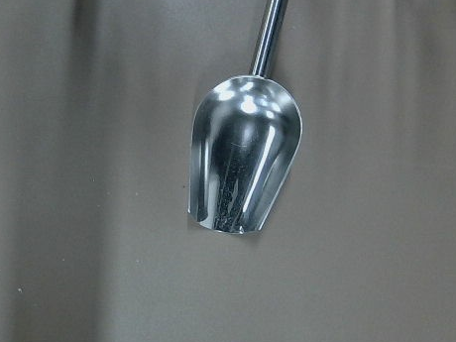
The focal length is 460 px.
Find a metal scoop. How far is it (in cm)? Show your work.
Position in the image: (248, 123)
Edges: (213, 88), (300, 117)
Size in the image = sqrt((300 - 213)^2 + (117 - 88)^2) = 92 px
Real size: about 8.2 cm
Distance = focal length * real size / size in the image = 460 * 8.2 / 92 = 41.0 cm
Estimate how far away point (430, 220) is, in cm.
45.3
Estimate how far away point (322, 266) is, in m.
0.447
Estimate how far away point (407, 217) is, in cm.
45.2
